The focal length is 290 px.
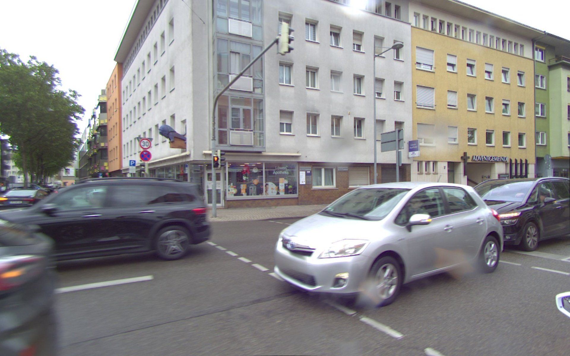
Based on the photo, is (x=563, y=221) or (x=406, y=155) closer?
(x=563, y=221)

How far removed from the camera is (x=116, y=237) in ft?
18.1

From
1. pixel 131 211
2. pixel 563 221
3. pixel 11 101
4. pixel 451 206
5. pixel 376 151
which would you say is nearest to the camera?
pixel 451 206

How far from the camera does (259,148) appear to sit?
16.8 metres

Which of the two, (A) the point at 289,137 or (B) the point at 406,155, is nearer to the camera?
(A) the point at 289,137

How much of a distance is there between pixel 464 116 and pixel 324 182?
50.0 feet

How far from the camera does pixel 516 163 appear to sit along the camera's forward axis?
2896 centimetres

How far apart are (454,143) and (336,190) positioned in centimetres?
1271

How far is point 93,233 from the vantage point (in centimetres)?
545

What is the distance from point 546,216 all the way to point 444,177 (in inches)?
748

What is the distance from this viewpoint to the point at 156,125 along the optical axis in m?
21.2

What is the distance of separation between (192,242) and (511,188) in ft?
30.2

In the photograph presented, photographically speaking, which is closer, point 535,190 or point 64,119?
point 535,190

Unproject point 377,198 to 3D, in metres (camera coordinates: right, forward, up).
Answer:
(1.49, 4.83, -0.29)

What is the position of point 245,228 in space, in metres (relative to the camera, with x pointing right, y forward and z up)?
(-1.69, 11.93, -1.90)

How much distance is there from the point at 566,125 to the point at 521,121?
6627 mm

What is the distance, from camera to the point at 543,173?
31.2 meters

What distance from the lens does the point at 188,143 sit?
16.1m

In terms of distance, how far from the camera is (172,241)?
6090mm

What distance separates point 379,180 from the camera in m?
22.2

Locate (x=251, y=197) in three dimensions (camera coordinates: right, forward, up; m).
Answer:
(-2.16, 17.61, -1.01)

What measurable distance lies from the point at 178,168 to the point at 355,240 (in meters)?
20.4

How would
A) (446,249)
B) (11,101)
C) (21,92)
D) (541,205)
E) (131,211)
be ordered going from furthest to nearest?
(21,92), (11,101), (541,205), (131,211), (446,249)
